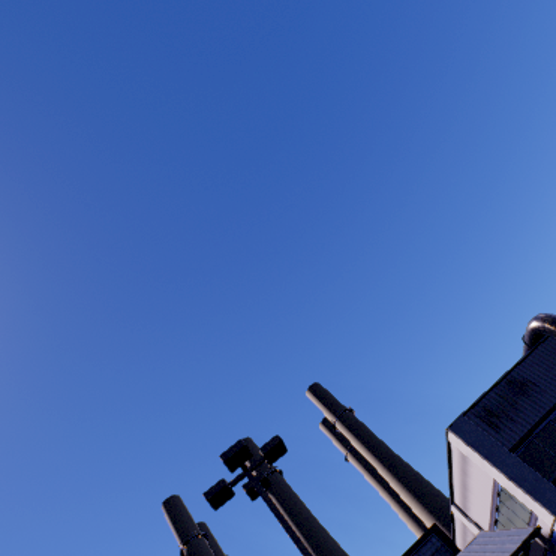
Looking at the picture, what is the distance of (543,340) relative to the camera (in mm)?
21854

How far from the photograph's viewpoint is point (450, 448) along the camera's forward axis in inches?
834

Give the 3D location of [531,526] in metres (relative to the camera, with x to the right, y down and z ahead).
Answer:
(10.21, 9.99, 18.23)

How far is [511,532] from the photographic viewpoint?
1928 cm

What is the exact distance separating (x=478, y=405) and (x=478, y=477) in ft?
10.6

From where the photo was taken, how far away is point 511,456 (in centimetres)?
1839

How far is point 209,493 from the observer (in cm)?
1225

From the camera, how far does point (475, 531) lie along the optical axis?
2423 cm

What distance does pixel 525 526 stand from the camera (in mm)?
19707

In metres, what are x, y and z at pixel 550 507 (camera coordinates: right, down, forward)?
(10.08, 8.45, 16.70)

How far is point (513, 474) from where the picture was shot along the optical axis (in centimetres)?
1789

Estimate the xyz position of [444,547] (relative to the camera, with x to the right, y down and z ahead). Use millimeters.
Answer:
(9493, 15263, 25977)

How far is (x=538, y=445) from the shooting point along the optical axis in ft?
61.4
